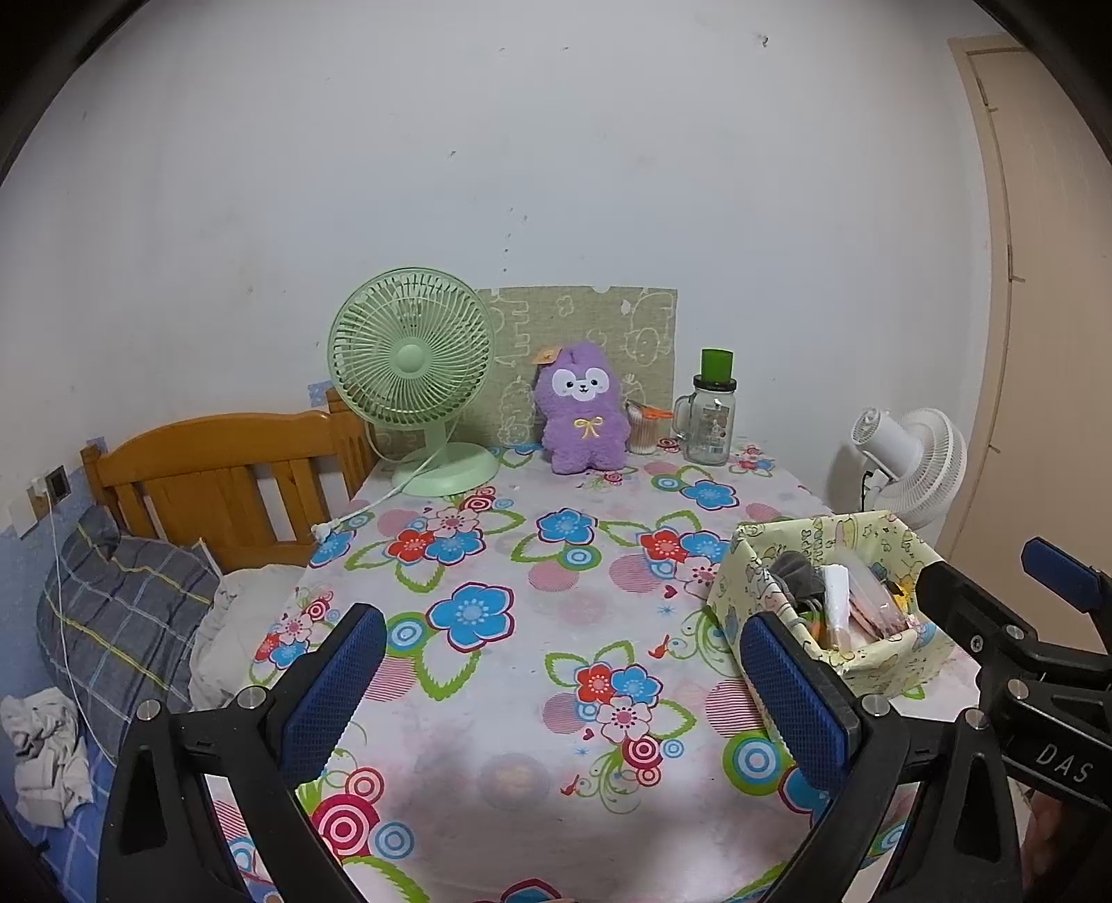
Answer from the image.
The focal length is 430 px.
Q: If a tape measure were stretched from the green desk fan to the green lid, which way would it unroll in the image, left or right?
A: Right.
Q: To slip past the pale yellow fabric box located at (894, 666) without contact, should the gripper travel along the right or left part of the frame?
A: Left.
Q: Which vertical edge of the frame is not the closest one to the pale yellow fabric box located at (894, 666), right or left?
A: Left.
